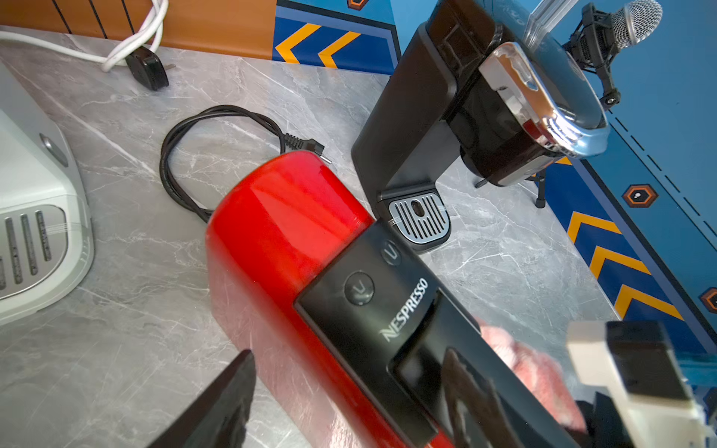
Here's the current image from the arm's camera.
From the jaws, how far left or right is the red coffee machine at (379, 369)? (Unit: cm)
Right 1.1 centimetres.
